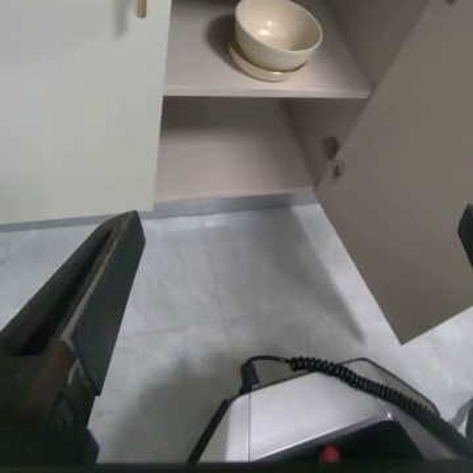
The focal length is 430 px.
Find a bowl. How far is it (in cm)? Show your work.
Location: (277, 28)
Endpoints: (235, 35), (322, 35)
Apparent size = 322 - 235 = 87 px
Physical size: about 14.4 cm
Depth = focal length * physical size / apparent size = 430 * 14.4 / 87 = 71.2 cm
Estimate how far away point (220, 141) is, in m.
0.998
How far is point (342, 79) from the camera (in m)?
0.782
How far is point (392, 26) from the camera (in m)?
0.739
